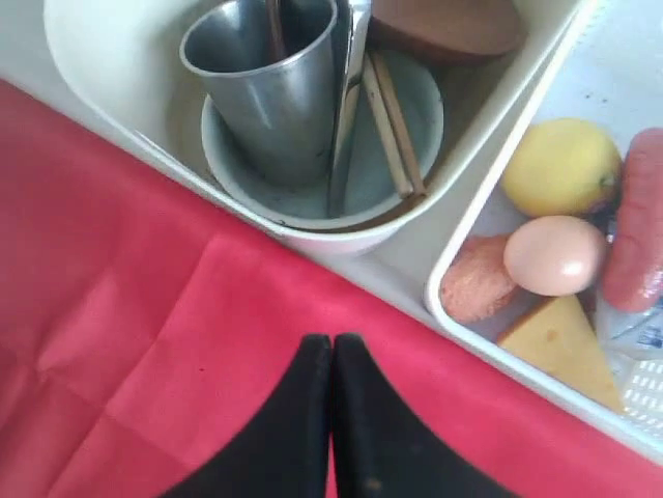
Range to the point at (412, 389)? 11.8 inches.
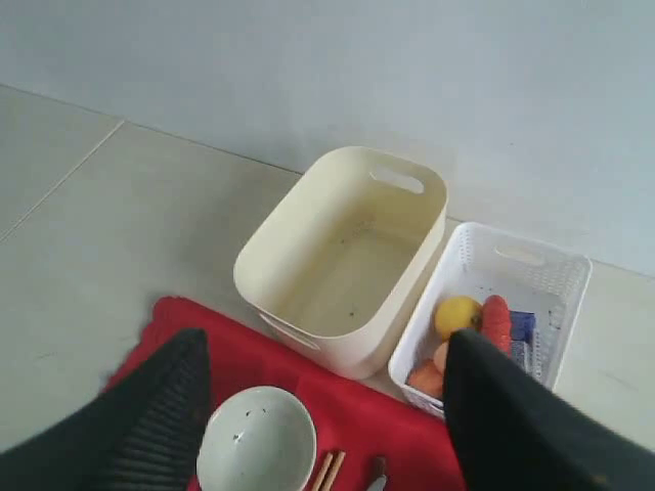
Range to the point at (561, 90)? 18.6 inches.
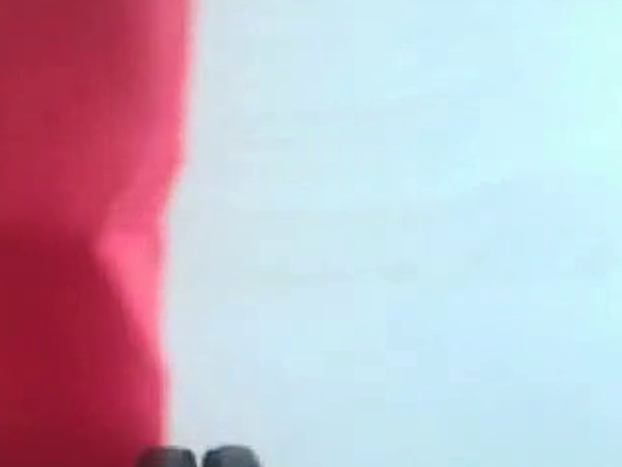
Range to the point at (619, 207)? 6.3 inches.
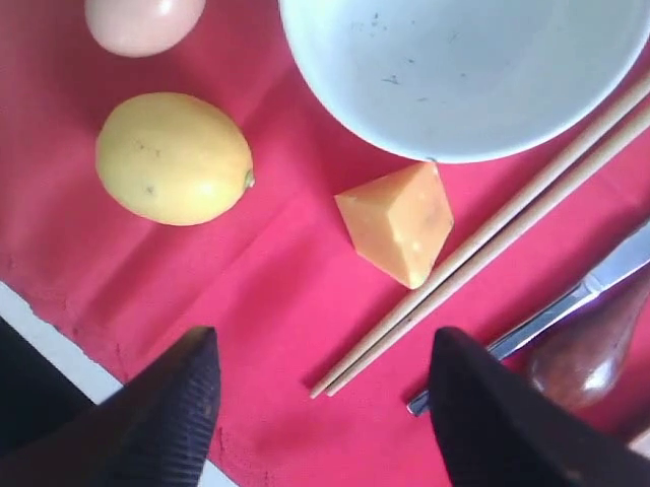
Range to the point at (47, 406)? 12.0 inches.
